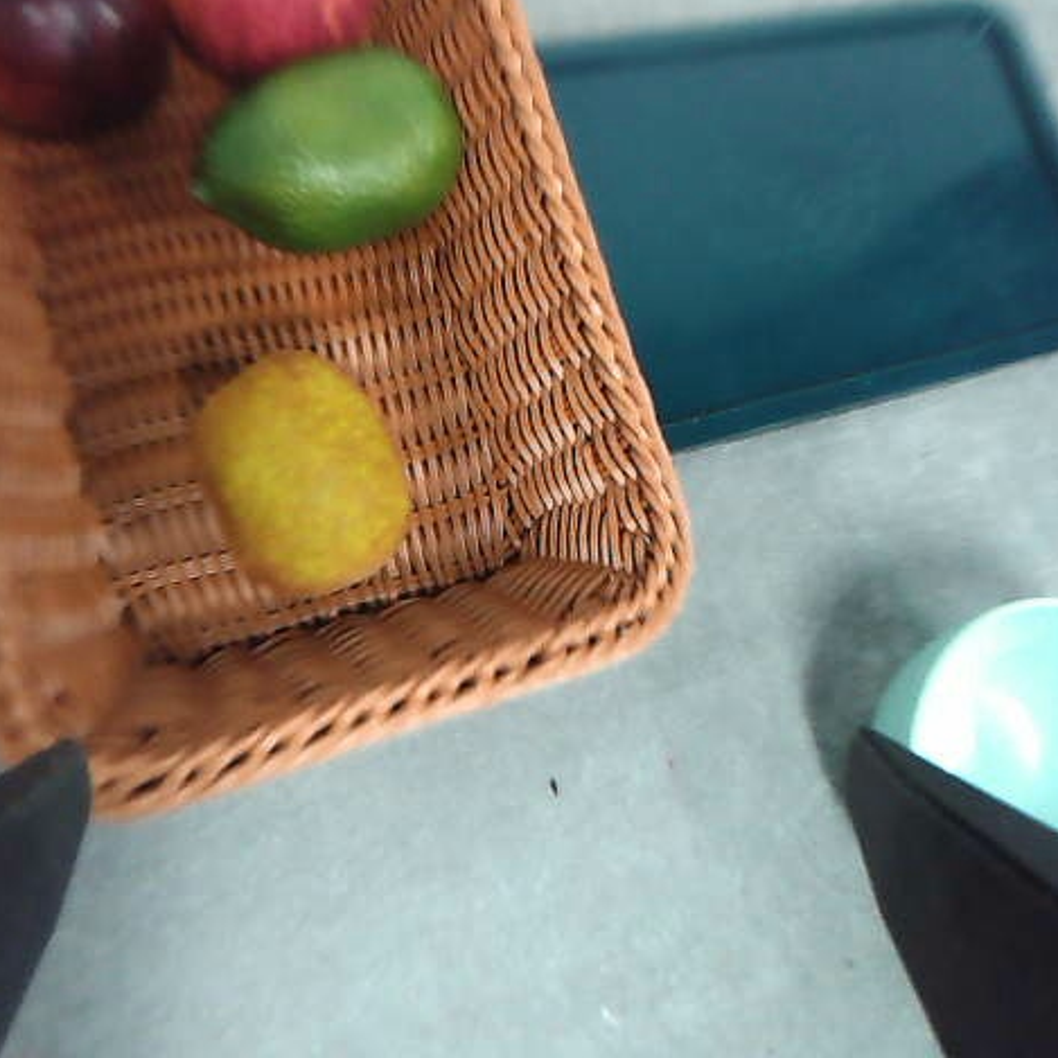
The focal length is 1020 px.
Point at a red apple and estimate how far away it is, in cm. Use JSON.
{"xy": [271, 10], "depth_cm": 29.9}
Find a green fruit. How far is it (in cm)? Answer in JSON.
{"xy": [337, 147], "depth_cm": 30.1}
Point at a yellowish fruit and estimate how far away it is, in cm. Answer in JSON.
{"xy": [303, 474], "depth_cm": 27.9}
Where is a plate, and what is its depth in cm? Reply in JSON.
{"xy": [817, 201], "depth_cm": 41.3}
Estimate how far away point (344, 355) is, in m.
0.342
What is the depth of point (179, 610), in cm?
31.0
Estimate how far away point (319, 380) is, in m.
0.288
